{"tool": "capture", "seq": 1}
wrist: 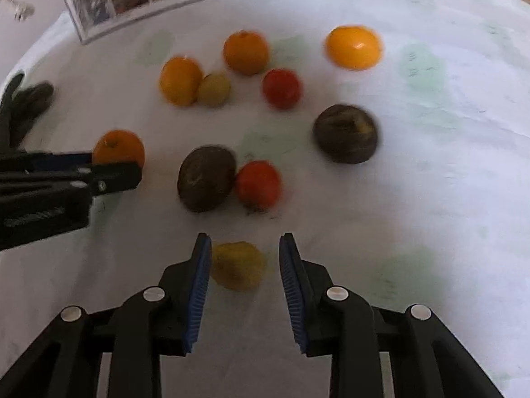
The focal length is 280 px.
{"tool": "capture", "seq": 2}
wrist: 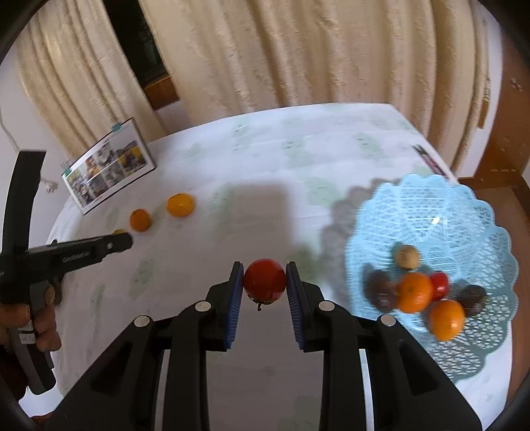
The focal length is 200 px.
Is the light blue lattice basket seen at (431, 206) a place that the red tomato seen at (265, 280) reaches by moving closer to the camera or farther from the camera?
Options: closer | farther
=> farther
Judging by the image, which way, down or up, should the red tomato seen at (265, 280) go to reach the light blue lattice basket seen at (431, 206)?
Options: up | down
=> up
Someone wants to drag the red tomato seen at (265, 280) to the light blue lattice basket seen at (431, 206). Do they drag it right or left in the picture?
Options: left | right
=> right
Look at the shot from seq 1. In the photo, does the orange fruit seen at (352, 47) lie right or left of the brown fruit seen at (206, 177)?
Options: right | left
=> right
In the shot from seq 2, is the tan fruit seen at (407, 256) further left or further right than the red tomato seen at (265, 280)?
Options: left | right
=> right
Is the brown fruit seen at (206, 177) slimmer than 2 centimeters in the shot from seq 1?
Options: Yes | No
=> No
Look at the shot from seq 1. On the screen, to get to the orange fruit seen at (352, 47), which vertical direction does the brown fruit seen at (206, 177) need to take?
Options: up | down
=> up
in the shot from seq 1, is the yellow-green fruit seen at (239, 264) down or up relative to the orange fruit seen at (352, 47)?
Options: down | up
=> down
